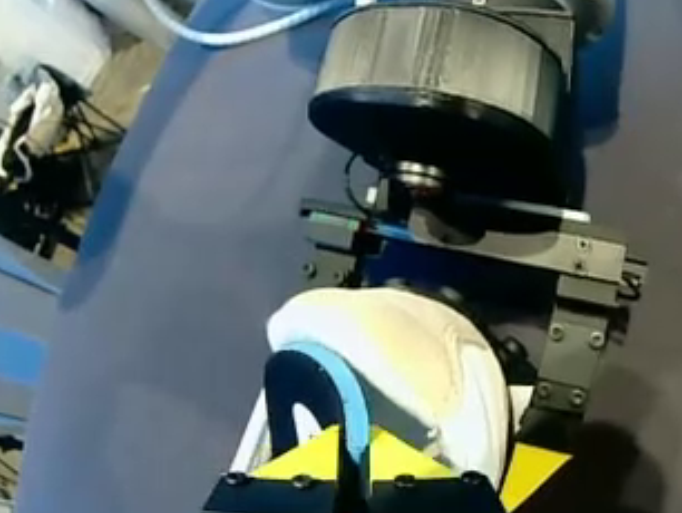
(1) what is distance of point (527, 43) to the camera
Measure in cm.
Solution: 9.5 cm
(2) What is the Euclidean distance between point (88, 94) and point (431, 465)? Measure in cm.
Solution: 217.4 cm
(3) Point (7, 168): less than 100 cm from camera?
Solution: no
